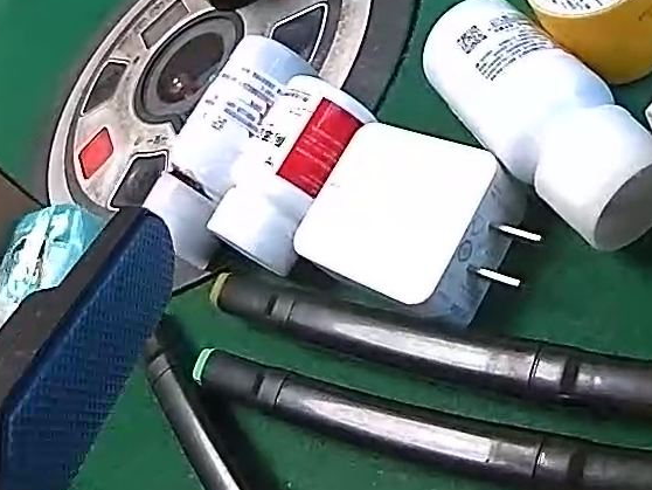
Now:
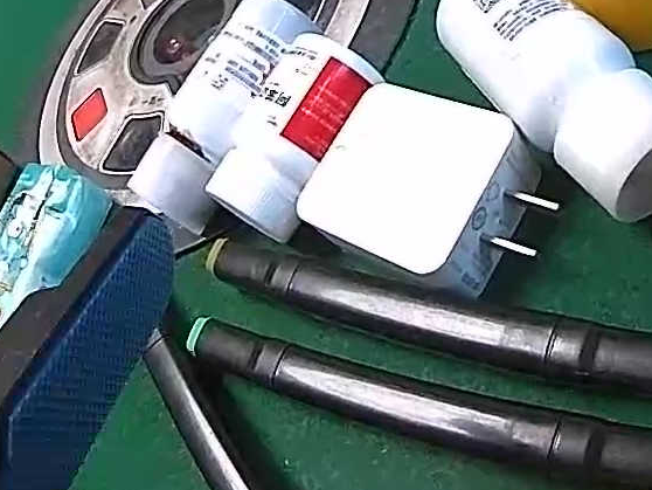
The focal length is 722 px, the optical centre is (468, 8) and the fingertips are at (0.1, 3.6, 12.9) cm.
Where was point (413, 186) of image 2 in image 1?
[402, 220]
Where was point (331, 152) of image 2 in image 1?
[325, 190]
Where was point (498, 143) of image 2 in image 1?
[482, 178]
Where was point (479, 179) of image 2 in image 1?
[464, 213]
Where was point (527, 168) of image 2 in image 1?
[512, 201]
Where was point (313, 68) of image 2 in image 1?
[306, 109]
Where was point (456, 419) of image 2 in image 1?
[446, 441]
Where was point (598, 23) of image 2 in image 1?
[577, 61]
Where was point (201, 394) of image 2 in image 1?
[206, 418]
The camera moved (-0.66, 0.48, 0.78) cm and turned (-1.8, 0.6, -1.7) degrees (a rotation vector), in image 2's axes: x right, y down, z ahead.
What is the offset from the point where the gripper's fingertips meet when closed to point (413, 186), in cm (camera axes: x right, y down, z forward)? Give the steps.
Match in image 1: (402, 220)
Lens distortion: small
Without the rotation = (402, 220) rotated by (1.8, -0.6, 1.7) degrees = (389, 194)
Shift in x = 389 - 413 = -24 px
Pixels from centre = 389 - 468 = -79 px
Depth = (focal length * move right - pixels from centre * move ahead) / shift = (722 * (-0.66) - (-79) * 0.78) / (-24) = (-476.52 - (-61.62)) / (-24) = -414.9 / (-24) = 17.3 cm
Right of the camera ≈ -1.4 cm
Down from the camera ≈ 4.4 cm
From the fingertips = (right, down, depth) - fingertips = (-1.4, 4.4, 17.3) - (0.1, 3.6, 12.9) = (-1.5, 0.8, 4.4) cm
Would the fingertips close on that exact spot? no
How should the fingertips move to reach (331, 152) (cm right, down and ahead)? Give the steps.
Match in image 1: (325, 190)
Lens distortion: small
Without the rotation = (325, 190) rotated by (1.8, -0.6, 1.7) degrees = (313, 162)
Shift in x = 313 - 331 = -18 px
Pixels from centre = 313 - 468 = -155 px
Depth = (focal length * move right - pixels from centre * move ahead) / shift = (722 * (-0.66) - (-155) * 0.78) / (-18) = (-476.52 - (-120.9)) / (-18) = -355.62 / (-18) = 19.8 cm
Right of the camera ≈ -3.9 cm
Down from the camera ≈ 4.1 cm
From the fingertips = (right, down, depth) - fingertips = (-3.9, 4.1, 19.8) - (0.1, 3.6, 12.9) = (-4.0, 0.5, 6.9) cm
Would the fingertips close on that exact spot? no
